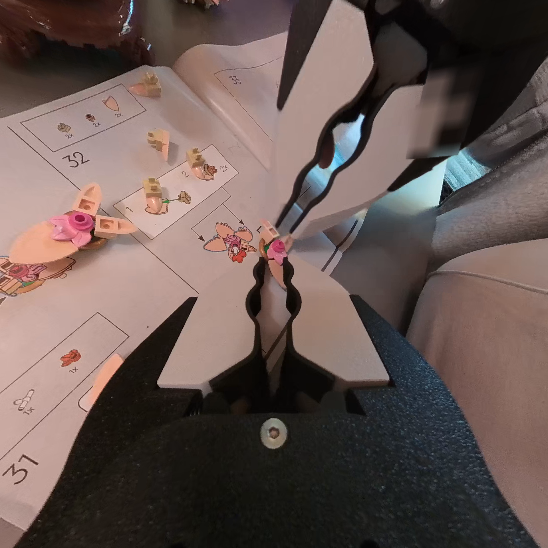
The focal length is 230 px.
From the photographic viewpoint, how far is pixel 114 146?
0.12 metres

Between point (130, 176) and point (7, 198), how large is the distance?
0.05 meters

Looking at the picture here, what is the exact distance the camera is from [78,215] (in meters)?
0.10

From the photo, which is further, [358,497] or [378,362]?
[378,362]

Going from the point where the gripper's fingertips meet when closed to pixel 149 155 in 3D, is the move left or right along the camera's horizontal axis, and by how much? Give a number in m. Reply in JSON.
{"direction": "left", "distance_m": 0.072}

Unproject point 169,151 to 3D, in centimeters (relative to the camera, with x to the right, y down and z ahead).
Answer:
(-6.3, -7.4, 14.0)

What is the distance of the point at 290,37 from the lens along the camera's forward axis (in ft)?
0.30

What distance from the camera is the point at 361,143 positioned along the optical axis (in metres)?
0.11

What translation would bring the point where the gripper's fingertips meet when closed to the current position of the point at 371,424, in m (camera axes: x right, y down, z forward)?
(0.021, 0.042, -0.093)

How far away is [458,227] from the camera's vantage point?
24.0 cm

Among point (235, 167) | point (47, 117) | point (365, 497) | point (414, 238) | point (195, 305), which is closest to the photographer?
point (365, 497)

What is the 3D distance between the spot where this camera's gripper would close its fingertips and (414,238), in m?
0.18

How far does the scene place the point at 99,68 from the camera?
0.431ft

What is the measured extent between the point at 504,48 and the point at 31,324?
0.21 m

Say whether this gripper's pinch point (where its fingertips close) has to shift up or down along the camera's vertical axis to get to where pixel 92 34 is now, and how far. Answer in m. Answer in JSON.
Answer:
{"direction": "up", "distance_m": 0.109}

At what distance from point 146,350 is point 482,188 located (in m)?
0.32

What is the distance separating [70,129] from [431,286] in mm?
266

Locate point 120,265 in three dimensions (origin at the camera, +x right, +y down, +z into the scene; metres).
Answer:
(-0.075, -0.004, 0.113)

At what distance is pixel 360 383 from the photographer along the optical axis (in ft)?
0.21

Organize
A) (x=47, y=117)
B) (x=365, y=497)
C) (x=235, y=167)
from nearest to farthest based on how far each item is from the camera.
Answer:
(x=365, y=497), (x=47, y=117), (x=235, y=167)

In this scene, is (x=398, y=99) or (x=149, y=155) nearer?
(x=398, y=99)

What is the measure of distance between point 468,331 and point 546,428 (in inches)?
2.20

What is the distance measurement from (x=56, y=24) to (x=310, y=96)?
12.0 cm

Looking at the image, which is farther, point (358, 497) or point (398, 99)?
point (398, 99)

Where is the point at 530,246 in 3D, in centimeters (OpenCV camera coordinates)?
(18.7, -2.0, 16.8)

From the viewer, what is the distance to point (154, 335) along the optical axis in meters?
0.08

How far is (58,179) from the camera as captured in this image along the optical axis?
109 millimetres
